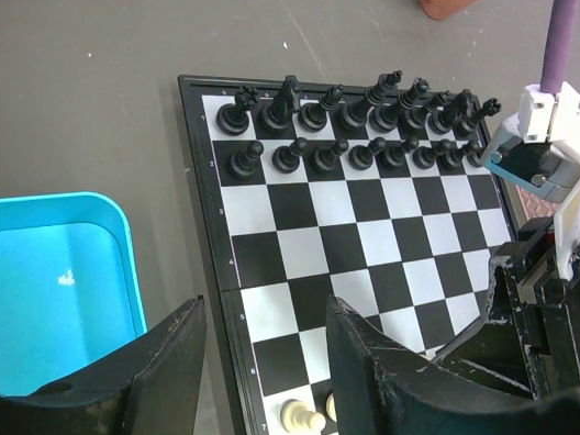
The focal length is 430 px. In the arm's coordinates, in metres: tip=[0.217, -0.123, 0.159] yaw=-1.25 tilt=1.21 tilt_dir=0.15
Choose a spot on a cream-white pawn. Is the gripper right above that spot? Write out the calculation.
Cream-white pawn: at (298, 417)
Spot straight below the gripper: (174, 344)
Error right in the picture ≈ 0.073 m
Error up in the picture ≈ -0.045 m
Picture right, in the arm's axes = (cos(yaw), sin(yaw)) = (cos(-1.25), sin(-1.25)) = (0.315, -0.949)
Picture up, in the arm's axes = (-sin(yaw), cos(yaw)) = (0.949, 0.315)
Move = error right × picture right + error up × picture up = 0.073 × (0.315, -0.949) + (-0.045) × (0.949, 0.315) = (-0.020, -0.083) m
New position = tip + move = (0.217, -0.123) + (-0.020, -0.083) = (0.197, -0.206) m
Distance to move = √((-0.020)² + (-0.083)²) = 0.085 m
Lined up (within 0.02 m)? 0.085 ≥ 0.02, so no
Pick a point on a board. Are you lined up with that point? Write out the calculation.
Board: at (399, 242)
Spot straight below the gripper: (174, 344)
Error right in the picture ≈ 0.174 m
Error up in the picture ≈ 0.086 m
Picture right, in the arm's axes = (cos(yaw), sin(yaw)) = (cos(-1.25), sin(-1.25)) = (0.315, -0.949)
Picture up, in the arm's axes = (-sin(yaw), cos(yaw)) = (0.949, 0.315)
Move = error right × picture right + error up × picture up = 0.174 × (0.315, -0.949) + 0.086 × (0.949, 0.315) = (0.136, -0.138) m
New position = tip + move = (0.217, -0.123) + (0.136, -0.138) = (0.353, -0.261) m
Distance to move = √(0.136² + (-0.138)²) = 0.194 m
Lined up (within 0.02 m)? 0.194 ≥ 0.02, so no
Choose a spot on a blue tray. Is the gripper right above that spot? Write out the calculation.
Blue tray: at (22, 285)
Spot straight below the gripper: (174, 344)
Error right in the picture ≈ -0.092 m
Error up in the picture ≈ 0.030 m
Picture right, in the arm's axes = (cos(yaw), sin(yaw)) = (cos(-1.25), sin(-1.25)) = (0.315, -0.949)
Picture up, in the arm's axes = (-sin(yaw), cos(yaw)) = (0.949, 0.315)
Move = error right × picture right + error up × picture up = -0.092 × (0.315, -0.949) + 0.030 × (0.949, 0.315) = (-0.001, 0.097) m
New position = tip + move = (0.217, -0.123) + (-0.001, 0.097) = (0.216, -0.026) m
Distance to move = √((-0.001)² + 0.097²) = 0.097 m
Lined up (within 0.02 m)? 0.097 ≥ 0.02, so no
